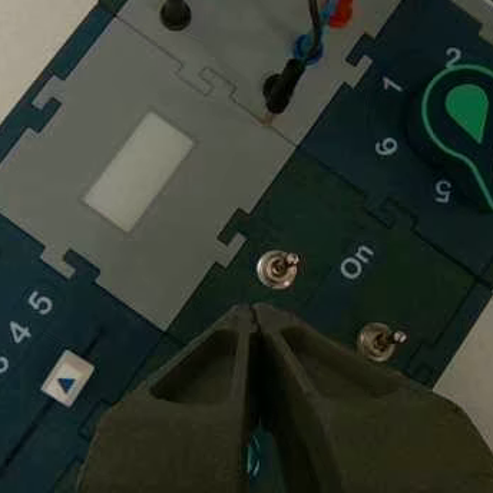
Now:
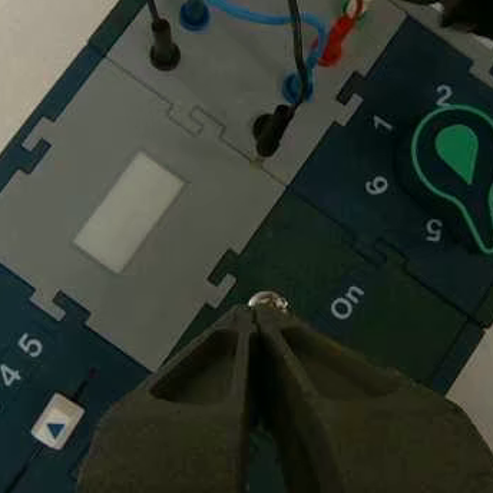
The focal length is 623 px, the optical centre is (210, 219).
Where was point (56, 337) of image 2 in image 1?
[66, 295]
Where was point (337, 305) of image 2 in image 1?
[347, 265]
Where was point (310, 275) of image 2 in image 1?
[320, 235]
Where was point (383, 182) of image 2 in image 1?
[393, 143]
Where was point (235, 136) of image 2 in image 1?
[245, 96]
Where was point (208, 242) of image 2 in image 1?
[217, 202]
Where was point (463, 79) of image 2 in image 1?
[472, 43]
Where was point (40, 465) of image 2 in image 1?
[51, 420]
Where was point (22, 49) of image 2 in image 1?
[28, 14]
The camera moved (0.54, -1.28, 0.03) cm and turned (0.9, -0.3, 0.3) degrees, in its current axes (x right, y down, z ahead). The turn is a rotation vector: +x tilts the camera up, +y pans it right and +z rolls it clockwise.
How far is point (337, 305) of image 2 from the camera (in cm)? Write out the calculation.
Same point in image 1: (347, 265)
Lens distortion: small
With the camera's turn undone = (347, 265) rotated by (-0.9, 0.3, -0.3) degrees = (351, 274)
Disparity in y = 274 - 305 = -31 px
Pixels from centre = 274 - 219 = 55 px
Depth = (focal length * move down - pixels from centre * move ahead) / disparity = (623 * (-1.28) - 55 * 0.03) / (-31) = (-797.44 - 1.65) / (-31) = -799.09 / (-31) = 25.8 cm
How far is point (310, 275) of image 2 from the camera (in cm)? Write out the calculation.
Same point in image 1: (320, 235)
Lens distortion: small
With the camera's turn undone = (320, 235) rotated by (-0.9, 0.3, -0.3) degrees = (324, 244)
Disparity in y = 244 - 275 = -31 px
Pixels from centre = 244 - 219 = 25 px
Depth = (focal length * move down - pixels from centre * move ahead) / disparity = (623 * (-1.28) - 25 * 0.03) / (-31) = (-797.44 - 0.75) / (-31) = -798.19 / (-31) = 25.7 cm
